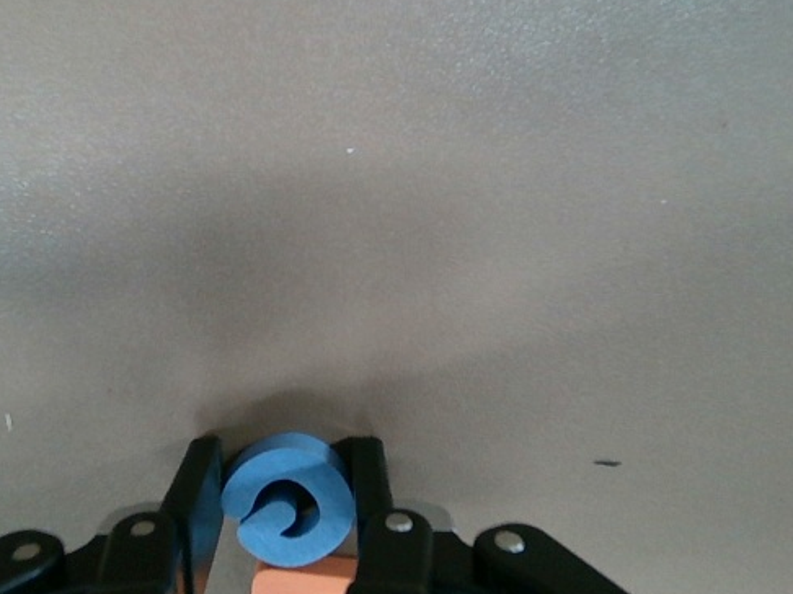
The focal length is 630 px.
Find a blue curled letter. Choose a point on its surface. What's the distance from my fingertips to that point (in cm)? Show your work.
Where the fingertips would meet: at (285, 472), depth ≈ 16.4 cm
Blue curled letter: at (287, 503), depth ≈ 15.3 cm
Ahead = object depth − fingertip depth = 15.3 − 16.4 = -1.1 cm
Right of the fingertips ≈ 0.1 cm
Down from the fingertips ≈ 0.4 cm
Total distance = √(ahead² + right² + down²) = √((-1.1)² + 0.1² + 0.4²) = 1.2 cm
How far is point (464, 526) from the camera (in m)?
0.159
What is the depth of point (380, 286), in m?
0.147
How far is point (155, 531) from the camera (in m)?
0.114
